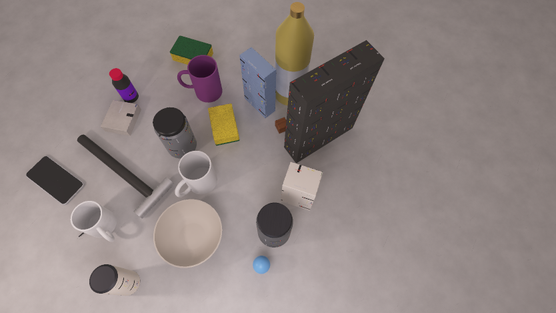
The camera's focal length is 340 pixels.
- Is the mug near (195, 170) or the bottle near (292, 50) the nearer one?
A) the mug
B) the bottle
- B)
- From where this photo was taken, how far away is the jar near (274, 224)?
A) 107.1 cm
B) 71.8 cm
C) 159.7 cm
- B)
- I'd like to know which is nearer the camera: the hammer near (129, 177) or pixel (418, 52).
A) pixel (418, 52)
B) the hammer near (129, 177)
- B)
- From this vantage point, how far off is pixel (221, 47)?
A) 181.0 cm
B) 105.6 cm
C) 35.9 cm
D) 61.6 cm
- B)
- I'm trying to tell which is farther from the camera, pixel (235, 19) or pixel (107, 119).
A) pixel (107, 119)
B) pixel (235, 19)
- B)
